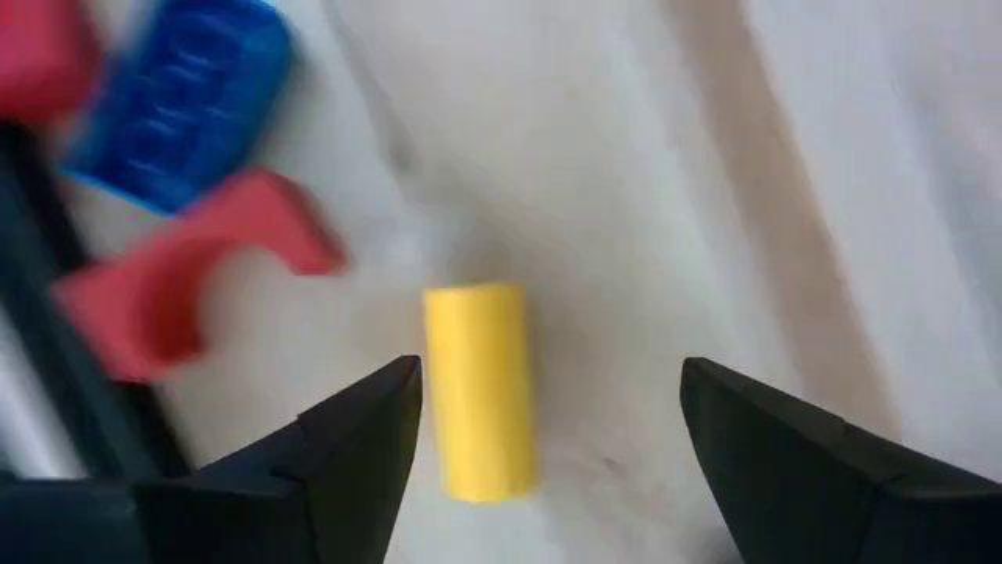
the yellow cylinder block at [475, 314] len: 2.4 in
breadth of the yellow cylinder block at [475, 314]: 1.1 in
